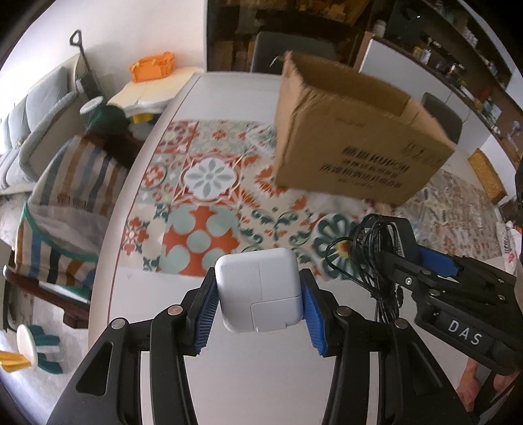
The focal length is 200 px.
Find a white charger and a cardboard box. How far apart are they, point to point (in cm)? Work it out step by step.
White charger: at (258, 283), depth ≈ 9.8 cm
Cardboard box: at (355, 136), depth ≈ 18.2 cm
Offset across the image ≈ 15.9 cm
Depth offset = 18.2 − 9.8 = 8.4 cm
Straight-line distance = √(offset across the image² + depth offset²) = √(15.9² + 8.4²) = 18.0 cm
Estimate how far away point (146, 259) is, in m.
0.210
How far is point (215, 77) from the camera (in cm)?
46.4
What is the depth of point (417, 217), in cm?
28.8
